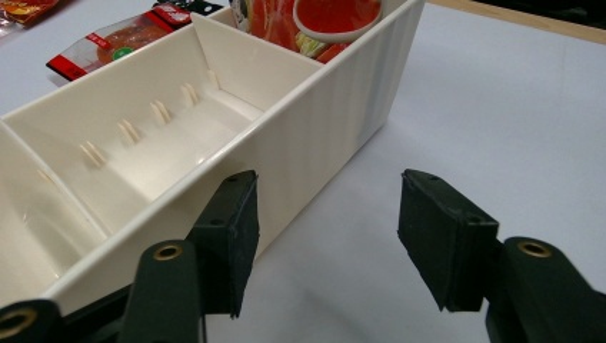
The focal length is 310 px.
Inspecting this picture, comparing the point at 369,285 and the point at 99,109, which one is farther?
the point at 99,109

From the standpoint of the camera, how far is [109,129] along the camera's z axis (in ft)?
0.641

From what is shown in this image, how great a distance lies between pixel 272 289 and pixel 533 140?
0.633 ft

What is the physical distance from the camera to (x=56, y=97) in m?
0.167

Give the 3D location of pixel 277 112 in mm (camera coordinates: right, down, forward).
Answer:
(-7, -19, 95)

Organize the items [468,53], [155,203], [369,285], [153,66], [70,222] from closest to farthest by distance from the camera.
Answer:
[155,203], [369,285], [70,222], [153,66], [468,53]

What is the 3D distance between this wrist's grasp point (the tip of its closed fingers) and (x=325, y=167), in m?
0.050

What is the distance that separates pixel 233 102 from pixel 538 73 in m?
0.243

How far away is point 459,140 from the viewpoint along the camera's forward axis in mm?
206

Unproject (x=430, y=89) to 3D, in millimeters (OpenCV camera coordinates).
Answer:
(100, -65, 240)

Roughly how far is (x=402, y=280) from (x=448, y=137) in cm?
10.7

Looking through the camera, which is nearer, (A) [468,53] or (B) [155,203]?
(B) [155,203]

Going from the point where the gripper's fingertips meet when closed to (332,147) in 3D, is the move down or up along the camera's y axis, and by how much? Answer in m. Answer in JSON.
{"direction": "up", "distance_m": 0.020}

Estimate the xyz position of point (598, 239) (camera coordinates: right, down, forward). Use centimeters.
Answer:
(15.5, 3.5, 16.1)

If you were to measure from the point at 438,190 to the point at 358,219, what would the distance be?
0.092 metres

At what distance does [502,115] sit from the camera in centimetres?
22.0

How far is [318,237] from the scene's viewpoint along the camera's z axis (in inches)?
6.58

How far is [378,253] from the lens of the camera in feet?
0.527

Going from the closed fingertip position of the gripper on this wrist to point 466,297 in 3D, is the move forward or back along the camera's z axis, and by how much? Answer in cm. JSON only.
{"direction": "back", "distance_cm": 3.9}

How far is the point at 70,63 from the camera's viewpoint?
25.8cm

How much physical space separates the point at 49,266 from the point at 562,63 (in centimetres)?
38.4

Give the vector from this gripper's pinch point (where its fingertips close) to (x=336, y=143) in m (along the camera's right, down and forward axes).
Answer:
(0.008, -0.023, 0.042)

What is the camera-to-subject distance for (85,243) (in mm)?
164

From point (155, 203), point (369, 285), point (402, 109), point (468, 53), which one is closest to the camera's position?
point (155, 203)

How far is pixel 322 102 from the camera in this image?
0.380 feet

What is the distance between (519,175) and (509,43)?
0.512 feet

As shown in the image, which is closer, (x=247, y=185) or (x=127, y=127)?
(x=247, y=185)
